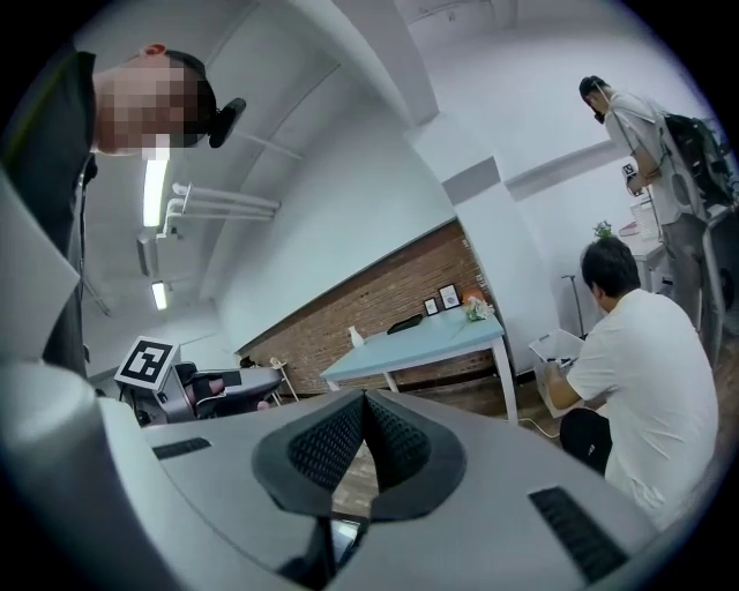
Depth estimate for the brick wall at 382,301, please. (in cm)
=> 178.6 centimeters
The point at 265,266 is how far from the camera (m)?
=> 2.426 meters
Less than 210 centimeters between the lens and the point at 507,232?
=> Yes
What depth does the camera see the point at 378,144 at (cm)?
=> 127.8 centimeters
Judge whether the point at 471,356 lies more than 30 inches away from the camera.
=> Yes
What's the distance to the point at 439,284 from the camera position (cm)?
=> 148.5 centimeters
